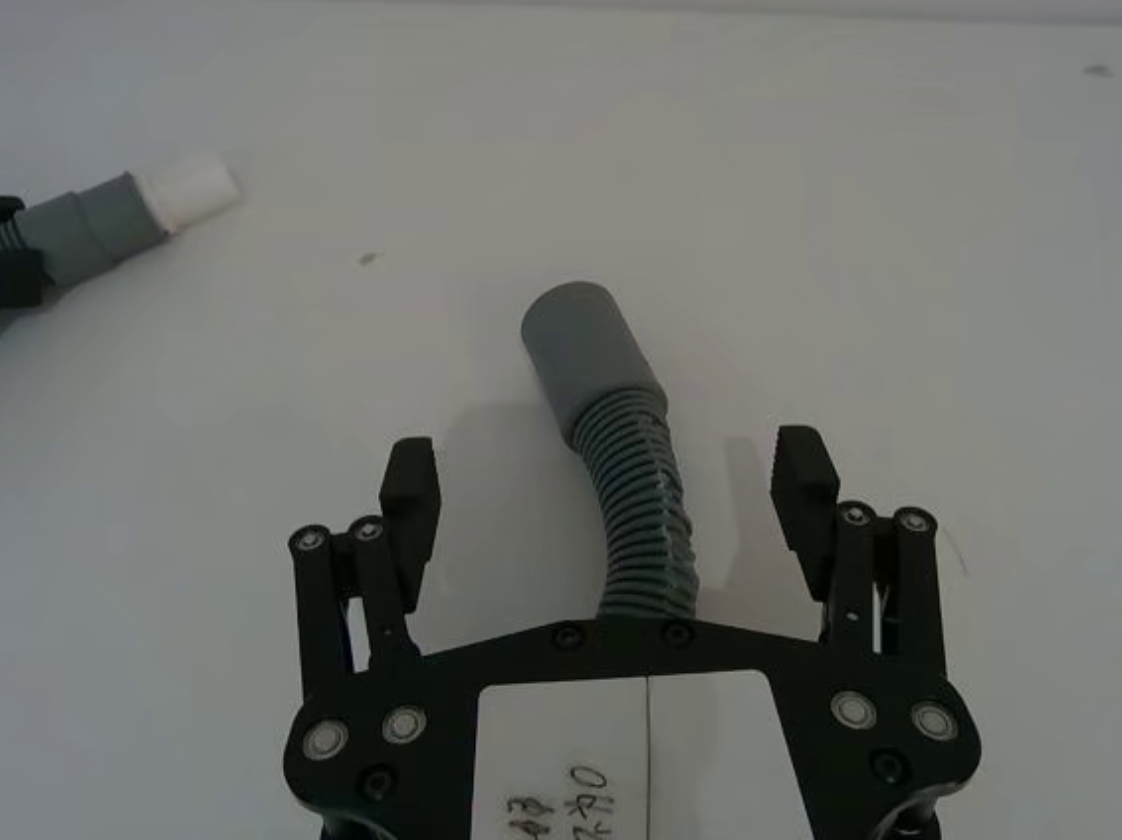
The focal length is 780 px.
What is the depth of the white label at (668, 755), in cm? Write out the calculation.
Actual size: about 4.0 cm
Opposite edges: (476, 755), (787, 755)
Size in the image = 787 - 476 = 311 px
Distance = focal length * actual size / size in the image = 780 * 4.0 / 311 = 10.0 cm
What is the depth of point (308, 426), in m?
0.221
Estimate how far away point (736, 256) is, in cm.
24.7
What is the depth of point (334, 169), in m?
0.284
